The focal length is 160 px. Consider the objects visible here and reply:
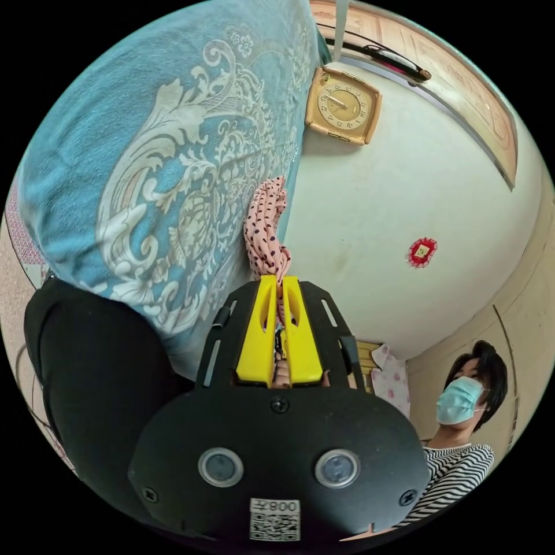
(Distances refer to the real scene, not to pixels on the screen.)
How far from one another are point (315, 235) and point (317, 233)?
2.3 centimetres

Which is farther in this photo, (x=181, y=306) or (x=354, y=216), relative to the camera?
(x=354, y=216)

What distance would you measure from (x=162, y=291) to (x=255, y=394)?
0.12m

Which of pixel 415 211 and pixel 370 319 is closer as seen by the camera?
pixel 415 211

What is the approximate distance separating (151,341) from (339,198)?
1.14m

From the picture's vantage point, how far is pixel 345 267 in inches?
52.42

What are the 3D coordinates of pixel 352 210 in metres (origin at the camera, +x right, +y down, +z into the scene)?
(0.504, -0.485, 0.977)

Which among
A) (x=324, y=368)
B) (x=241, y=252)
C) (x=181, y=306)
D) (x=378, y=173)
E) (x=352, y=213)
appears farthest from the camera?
(x=352, y=213)

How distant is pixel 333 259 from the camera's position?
130.1 centimetres

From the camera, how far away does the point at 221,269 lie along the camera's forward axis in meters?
0.27

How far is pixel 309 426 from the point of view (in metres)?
0.04

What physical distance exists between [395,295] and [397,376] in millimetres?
1389

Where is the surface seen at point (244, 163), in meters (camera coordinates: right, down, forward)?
(-0.058, -0.200, 0.227)

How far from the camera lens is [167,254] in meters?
0.12

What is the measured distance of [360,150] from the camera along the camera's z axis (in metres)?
0.68

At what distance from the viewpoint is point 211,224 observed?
199mm

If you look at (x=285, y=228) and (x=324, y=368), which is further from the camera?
(x=285, y=228)

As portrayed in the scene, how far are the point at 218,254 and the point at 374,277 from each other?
144.9 cm

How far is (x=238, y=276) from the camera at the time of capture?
0.36 m

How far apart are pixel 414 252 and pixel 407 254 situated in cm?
7.4

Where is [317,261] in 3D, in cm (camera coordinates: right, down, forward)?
(32.3, -17.9, 134.5)

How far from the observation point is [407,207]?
0.84 metres

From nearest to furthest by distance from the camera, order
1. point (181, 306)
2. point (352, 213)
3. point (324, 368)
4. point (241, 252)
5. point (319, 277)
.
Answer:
point (324, 368) < point (181, 306) < point (241, 252) < point (352, 213) < point (319, 277)
